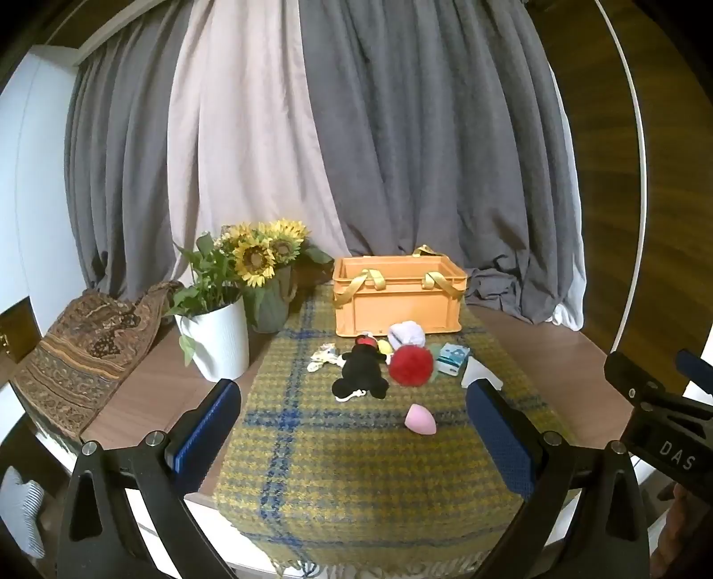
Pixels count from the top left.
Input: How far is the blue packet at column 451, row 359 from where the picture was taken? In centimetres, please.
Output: 46.9
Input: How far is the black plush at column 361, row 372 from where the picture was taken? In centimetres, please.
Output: 43.4
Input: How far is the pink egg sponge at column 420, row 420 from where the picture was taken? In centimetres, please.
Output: 34.6
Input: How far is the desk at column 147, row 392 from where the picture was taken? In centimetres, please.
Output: 42.1
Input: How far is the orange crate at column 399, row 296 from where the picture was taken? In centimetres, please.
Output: 57.2
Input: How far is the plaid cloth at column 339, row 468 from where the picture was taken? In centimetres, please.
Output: 30.2
